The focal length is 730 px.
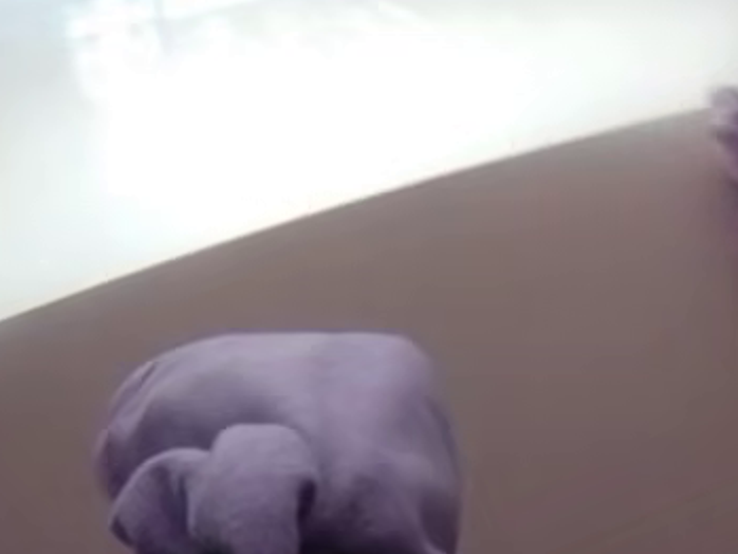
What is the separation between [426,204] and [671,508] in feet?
1.04

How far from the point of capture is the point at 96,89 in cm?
59.2

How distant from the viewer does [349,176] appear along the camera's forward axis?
0.81 m

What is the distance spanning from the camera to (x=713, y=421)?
50.3 cm

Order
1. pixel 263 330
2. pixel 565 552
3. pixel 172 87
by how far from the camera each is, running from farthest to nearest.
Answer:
pixel 172 87
pixel 263 330
pixel 565 552

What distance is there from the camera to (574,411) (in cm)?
49.6

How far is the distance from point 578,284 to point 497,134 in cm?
35.0

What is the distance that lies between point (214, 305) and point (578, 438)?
27.7 cm

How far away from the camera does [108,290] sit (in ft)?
1.73

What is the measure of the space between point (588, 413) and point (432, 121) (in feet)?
1.40

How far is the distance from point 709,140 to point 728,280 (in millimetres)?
226

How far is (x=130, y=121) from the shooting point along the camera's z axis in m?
0.63

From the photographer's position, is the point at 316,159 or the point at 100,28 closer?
the point at 100,28

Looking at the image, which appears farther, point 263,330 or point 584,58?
point 584,58

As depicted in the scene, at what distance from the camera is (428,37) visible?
0.74 m

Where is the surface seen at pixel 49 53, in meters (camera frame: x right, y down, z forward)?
(-0.257, -0.194, 0.548)

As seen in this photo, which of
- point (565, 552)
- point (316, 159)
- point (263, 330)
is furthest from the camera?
point (316, 159)

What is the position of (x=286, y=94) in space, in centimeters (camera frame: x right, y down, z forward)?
(-7.7, -18.1, 70.0)

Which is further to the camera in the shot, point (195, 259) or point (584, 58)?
point (584, 58)

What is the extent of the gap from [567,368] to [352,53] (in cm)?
37.7

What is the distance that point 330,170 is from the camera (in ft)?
2.58

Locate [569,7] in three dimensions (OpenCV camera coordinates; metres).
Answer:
(0.244, -0.322, 0.807)

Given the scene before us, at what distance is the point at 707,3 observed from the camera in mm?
920
